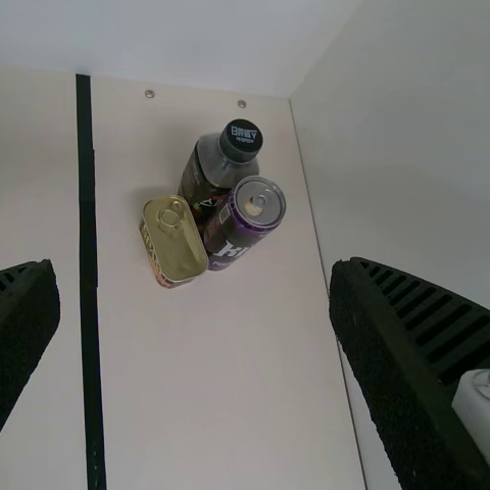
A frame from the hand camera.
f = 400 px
From the viewpoint of this photo, the can located at 253,209 is 382 millimeters away.
To grasp the can located at 253,209, the gripper must open about 49 millimeters.
